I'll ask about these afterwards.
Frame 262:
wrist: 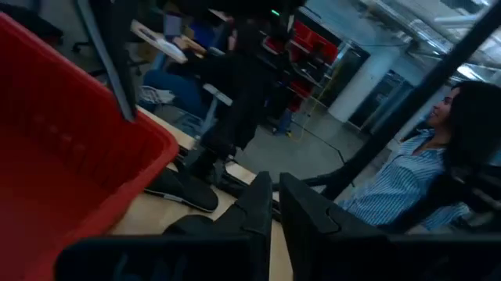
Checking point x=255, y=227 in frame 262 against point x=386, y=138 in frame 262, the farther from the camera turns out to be point x=386, y=138 in frame 262.
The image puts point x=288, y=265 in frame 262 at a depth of 68.7cm.
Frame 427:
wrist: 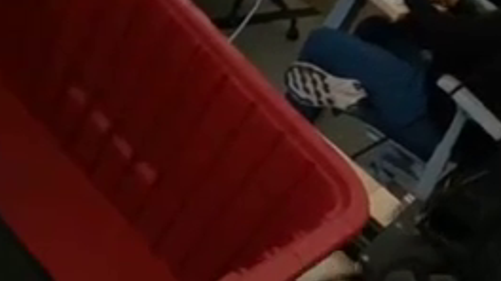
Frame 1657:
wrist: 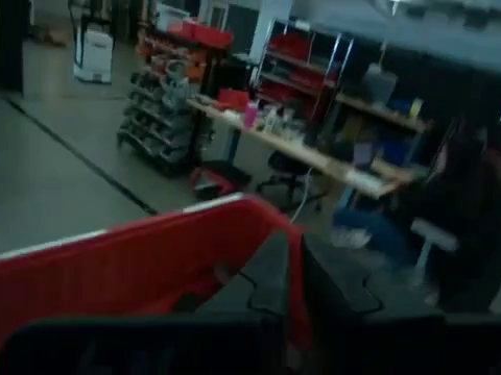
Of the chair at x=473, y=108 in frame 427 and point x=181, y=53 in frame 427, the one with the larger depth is the chair at x=473, y=108 in frame 427.
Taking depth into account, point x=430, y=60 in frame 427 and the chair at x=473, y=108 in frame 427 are 27.0cm apart.
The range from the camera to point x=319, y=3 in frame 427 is 372.0cm.
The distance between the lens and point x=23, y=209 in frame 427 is 56.5cm.
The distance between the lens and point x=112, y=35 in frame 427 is 56.1cm.
